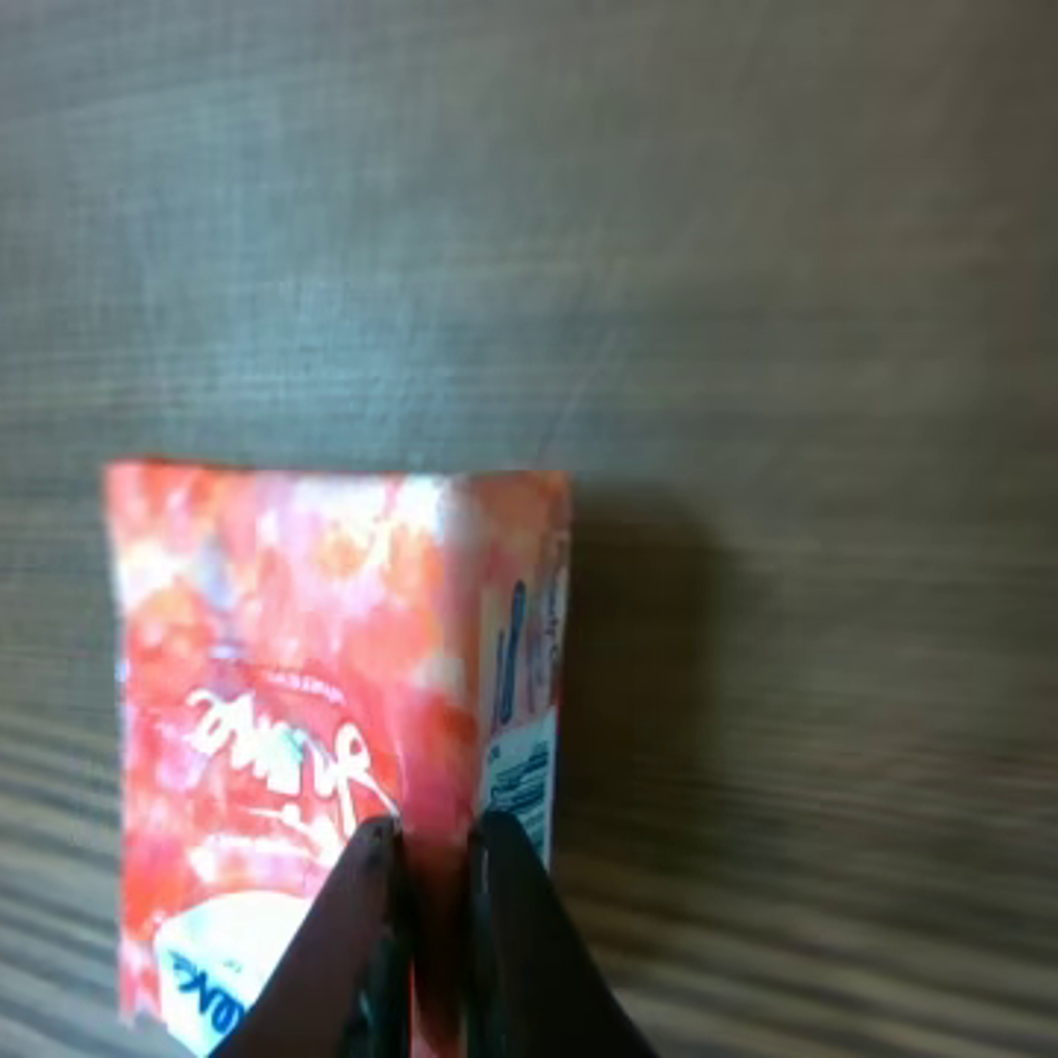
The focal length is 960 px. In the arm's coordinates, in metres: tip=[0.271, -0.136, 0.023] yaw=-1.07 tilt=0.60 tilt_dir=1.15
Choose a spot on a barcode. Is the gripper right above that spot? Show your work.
Barcode: at (518, 789)
Spot straight below the gripper: (436, 868)
Gap right in the image ≈ 0.006 m
Gap up in the image ≈ 0.006 m
Image right, in the arm's axes = (cos(yaw), sin(yaw)) = (cos(-1.07), sin(-1.07)) = (0.480, -0.877)
Image up, in the arm's axes = (-sin(yaw), cos(yaw)) = (0.877, 0.480)
Move = gap right × image right + gap up × image up = 0.006 × (0.480, -0.877) + 0.006 × (0.877, 0.480) = (0.008, -0.002) m
Goal = tip + move = (0.271, -0.136) + (0.008, -0.002) = (0.279, -0.138) m
Distance to move = √(0.008² + (-0.002)²) = 0.008 m
Lined up (within 0.02 m)? 0.008 < 0.02, so yes
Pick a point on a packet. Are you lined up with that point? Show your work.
Packet: at (342, 601)
Spot straight below the gripper: (436, 868)
Gap right in the image ≈ -0.011 m
Gap up in the image ≈ 0.026 m
Image right, in the arm's axes = (cos(yaw), sin(yaw)) = (cos(-1.07), sin(-1.07)) = (0.480, -0.877)
Image up, in the arm's axes = (-sin(yaw), cos(yaw)) = (0.877, 0.480)
Move = gap right × image right + gap up × image up = -0.011 × (0.480, -0.877) + 0.026 × (0.877, 0.480) = (0.018, 0.022) m
Goal = tip + move = (0.271, -0.136) + (0.018, 0.022) = (0.289, -0.114) m
Distance to move = √(0.018² + 0.022²) = 0.028 m
Lined up (within 0.02 m)? 0.028 ≥ 0.02, so no
